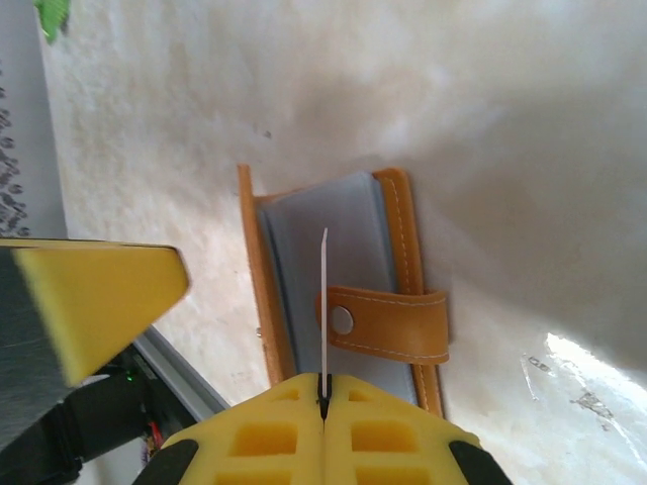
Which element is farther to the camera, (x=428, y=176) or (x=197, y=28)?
(x=197, y=28)

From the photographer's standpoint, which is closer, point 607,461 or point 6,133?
point 607,461

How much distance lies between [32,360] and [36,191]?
543 millimetres

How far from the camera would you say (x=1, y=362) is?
0.292 ft

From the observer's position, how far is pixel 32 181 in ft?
1.70

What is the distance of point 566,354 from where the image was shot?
0.343 feet

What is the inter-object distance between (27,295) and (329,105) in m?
0.11

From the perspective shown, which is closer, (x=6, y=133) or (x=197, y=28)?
(x=197, y=28)

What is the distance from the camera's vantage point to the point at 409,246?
129 mm

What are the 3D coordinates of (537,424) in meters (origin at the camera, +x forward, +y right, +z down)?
(0.114, 0.062, 0.052)

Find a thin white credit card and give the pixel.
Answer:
(325, 293)

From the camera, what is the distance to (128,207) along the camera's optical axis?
1.086ft

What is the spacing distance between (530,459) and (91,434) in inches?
13.40

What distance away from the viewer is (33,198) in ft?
1.72

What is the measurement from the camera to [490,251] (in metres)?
0.12

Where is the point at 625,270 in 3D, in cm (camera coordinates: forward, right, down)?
(9.2, 7.1, 0.5)

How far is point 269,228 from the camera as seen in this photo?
155 mm

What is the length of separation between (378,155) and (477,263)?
0.05 m
